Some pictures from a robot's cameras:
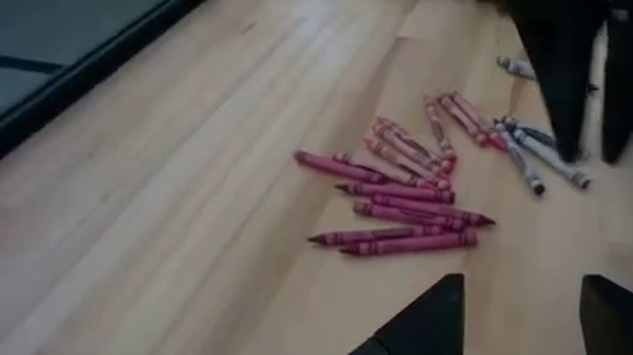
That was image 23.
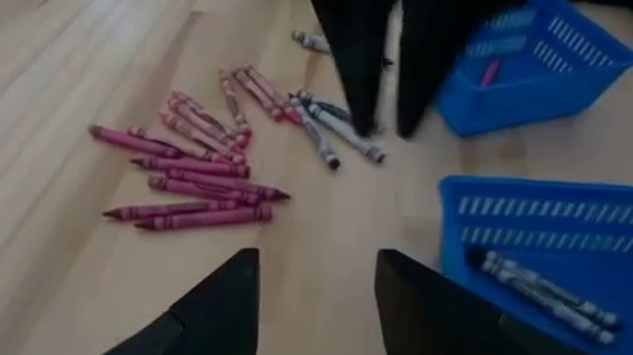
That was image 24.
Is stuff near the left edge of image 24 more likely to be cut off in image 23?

no

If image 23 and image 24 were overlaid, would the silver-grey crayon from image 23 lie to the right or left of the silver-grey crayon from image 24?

right

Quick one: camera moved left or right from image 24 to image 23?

left

